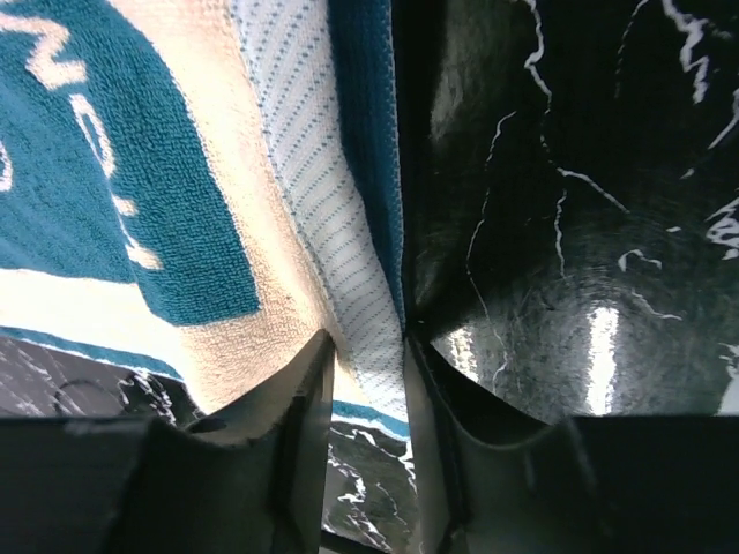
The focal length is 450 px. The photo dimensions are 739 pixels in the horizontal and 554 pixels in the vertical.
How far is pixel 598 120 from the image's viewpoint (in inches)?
3.38

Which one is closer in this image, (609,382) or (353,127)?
(353,127)

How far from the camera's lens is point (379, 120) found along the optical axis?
0.095 m

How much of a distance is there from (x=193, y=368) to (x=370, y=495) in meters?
0.141

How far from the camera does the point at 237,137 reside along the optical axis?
110 mm

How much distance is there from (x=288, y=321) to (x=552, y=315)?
82mm

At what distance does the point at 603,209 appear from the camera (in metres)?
0.097

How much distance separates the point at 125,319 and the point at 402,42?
179 mm

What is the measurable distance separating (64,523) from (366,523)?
30.0 centimetres

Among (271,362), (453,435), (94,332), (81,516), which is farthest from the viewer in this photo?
(94,332)

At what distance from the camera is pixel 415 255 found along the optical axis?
0.126 metres

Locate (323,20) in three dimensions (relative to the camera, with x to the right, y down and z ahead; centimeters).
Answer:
(-0.9, -4.9, 8.4)

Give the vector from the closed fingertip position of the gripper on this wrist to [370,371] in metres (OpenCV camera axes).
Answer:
(0.000, 0.010, 0.002)

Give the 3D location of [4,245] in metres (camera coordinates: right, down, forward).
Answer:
(-0.161, -0.016, 0.194)

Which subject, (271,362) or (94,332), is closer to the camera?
(271,362)

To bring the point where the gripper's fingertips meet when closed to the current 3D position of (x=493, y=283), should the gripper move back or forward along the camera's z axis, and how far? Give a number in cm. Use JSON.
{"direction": "back", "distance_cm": 2.7}

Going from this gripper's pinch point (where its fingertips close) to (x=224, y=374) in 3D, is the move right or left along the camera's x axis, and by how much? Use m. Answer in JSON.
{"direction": "left", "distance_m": 0.055}

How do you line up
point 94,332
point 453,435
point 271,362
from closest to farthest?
point 453,435 → point 271,362 → point 94,332

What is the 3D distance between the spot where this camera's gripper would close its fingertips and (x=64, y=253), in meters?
0.130

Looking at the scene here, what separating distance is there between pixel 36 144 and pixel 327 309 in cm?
10.4

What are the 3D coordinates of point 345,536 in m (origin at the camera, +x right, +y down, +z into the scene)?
(-0.021, 0.188, 0.331)

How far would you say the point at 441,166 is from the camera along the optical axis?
4.14 inches

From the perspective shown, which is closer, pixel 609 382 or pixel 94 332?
pixel 609 382

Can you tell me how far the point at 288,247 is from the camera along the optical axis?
12.6 centimetres

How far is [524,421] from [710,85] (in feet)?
0.212

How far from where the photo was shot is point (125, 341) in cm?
22.6

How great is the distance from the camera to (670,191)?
0.291 feet
